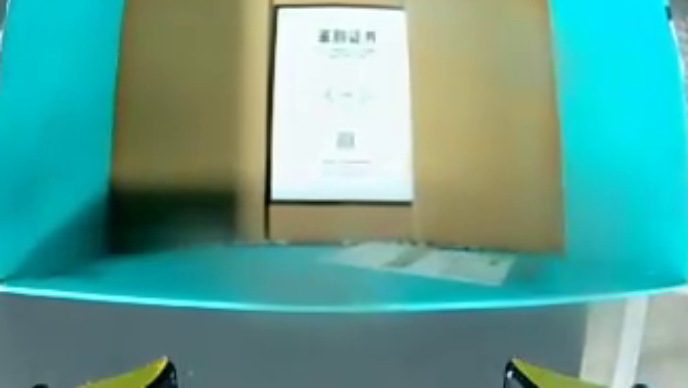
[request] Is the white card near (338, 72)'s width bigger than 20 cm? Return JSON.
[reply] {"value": false}
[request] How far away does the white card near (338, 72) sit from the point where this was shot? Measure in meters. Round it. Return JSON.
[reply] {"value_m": 0.34}
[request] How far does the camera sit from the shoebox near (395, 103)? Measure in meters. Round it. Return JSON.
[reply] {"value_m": 0.34}
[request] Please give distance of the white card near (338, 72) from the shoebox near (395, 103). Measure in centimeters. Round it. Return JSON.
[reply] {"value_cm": 5}
